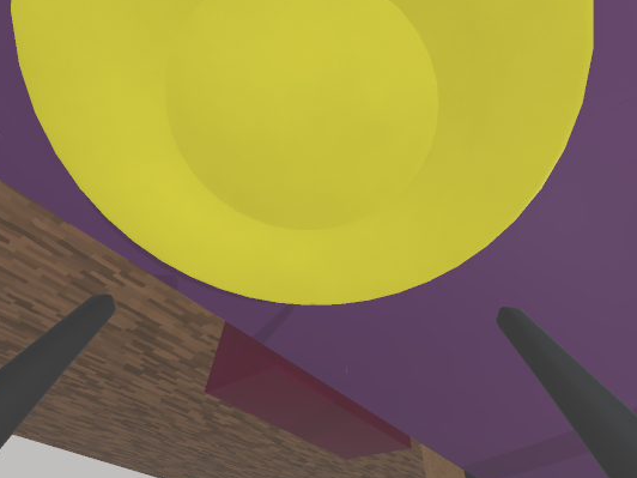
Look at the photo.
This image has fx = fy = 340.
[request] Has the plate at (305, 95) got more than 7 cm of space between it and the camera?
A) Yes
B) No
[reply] A
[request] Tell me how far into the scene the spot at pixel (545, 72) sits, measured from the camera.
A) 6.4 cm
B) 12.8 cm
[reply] B
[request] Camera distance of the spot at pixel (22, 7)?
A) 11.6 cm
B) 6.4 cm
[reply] A
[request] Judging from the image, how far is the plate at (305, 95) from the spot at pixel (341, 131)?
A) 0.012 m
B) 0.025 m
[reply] B
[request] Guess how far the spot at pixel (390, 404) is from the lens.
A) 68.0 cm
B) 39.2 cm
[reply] B
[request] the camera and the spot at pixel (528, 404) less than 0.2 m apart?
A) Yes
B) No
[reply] B
